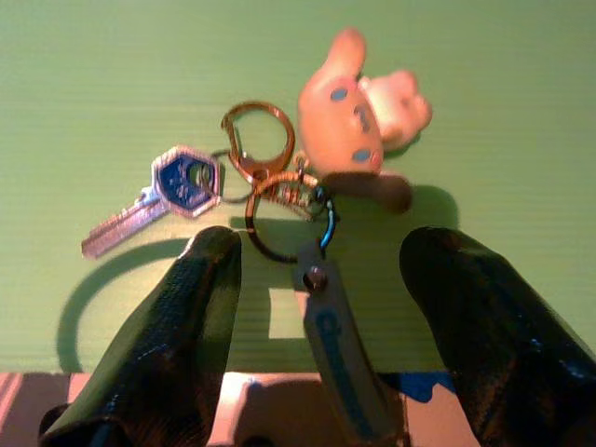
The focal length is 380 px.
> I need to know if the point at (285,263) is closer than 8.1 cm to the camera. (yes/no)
no
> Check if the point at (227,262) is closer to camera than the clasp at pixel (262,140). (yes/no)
yes
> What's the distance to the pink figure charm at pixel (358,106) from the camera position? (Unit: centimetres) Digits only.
11.2
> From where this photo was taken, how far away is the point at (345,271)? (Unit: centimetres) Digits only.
10.9
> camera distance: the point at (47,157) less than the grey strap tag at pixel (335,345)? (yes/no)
no
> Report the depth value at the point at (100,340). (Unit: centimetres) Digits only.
11.0
